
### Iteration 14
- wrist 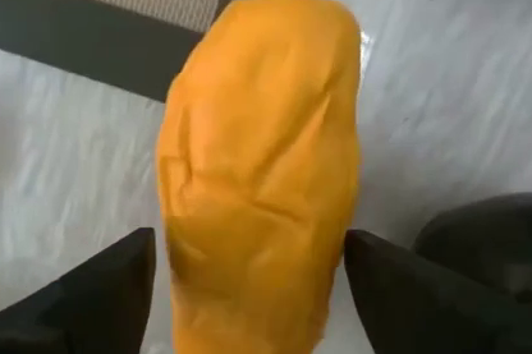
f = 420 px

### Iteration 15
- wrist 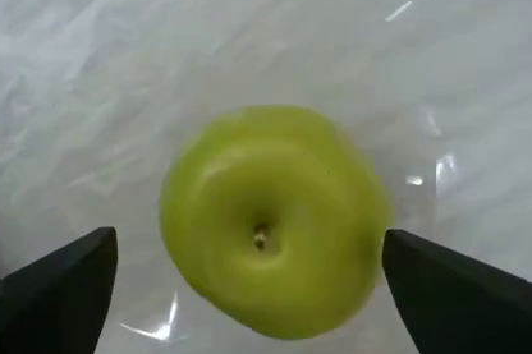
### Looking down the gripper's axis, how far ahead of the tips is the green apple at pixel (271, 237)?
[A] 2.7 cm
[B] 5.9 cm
A


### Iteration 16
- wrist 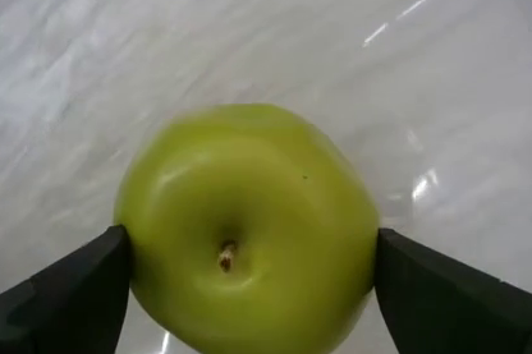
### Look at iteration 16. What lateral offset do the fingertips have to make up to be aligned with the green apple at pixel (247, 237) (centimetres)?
left: 0.2 cm

